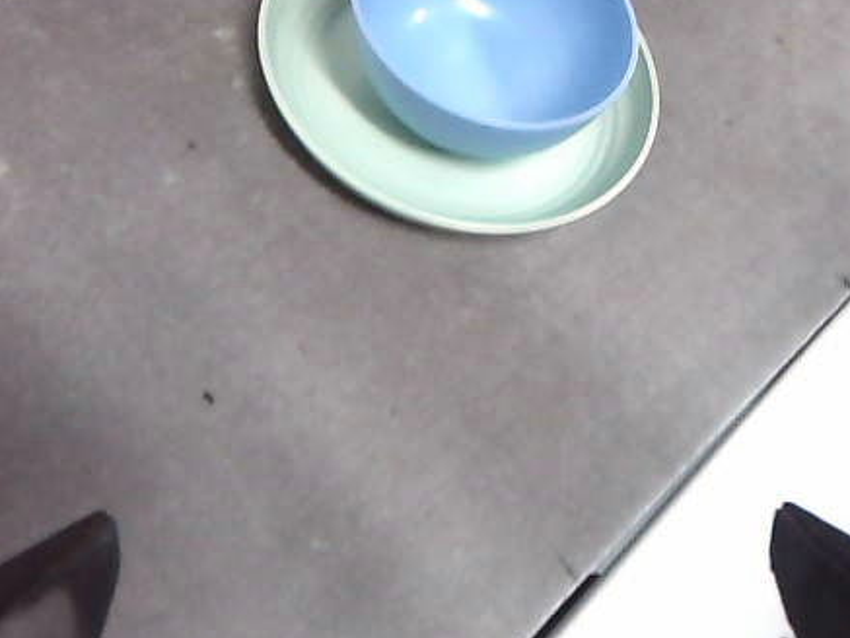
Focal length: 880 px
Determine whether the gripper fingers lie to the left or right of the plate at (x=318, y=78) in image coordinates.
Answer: right
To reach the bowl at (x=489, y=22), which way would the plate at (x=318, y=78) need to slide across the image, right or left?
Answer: right
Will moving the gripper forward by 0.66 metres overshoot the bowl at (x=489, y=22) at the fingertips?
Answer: yes
